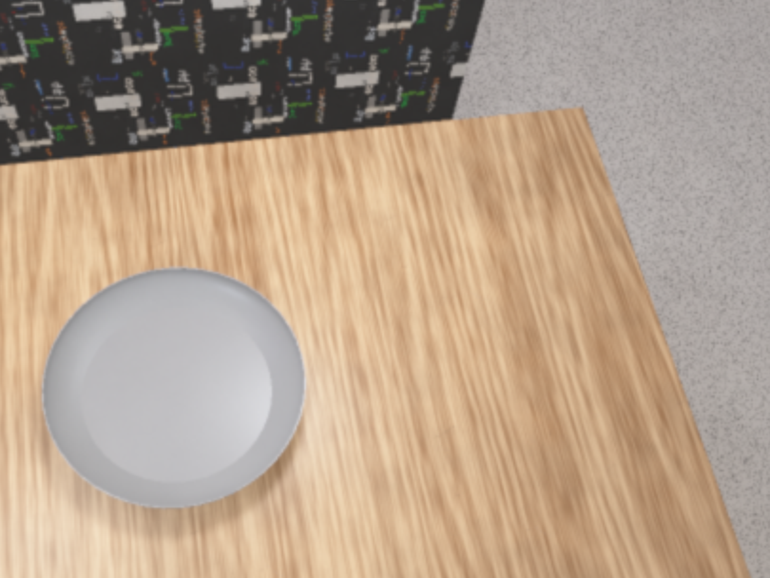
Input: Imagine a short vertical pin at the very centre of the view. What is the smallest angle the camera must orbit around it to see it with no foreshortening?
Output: 60°.
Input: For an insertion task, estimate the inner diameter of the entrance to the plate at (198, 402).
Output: 23.4 cm.
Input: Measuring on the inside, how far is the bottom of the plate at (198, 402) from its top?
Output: 2.5 cm.
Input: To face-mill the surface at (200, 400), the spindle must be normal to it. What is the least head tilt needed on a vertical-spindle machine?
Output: 0°.
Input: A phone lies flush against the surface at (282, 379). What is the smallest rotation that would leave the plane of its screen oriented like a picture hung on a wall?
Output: 62°.
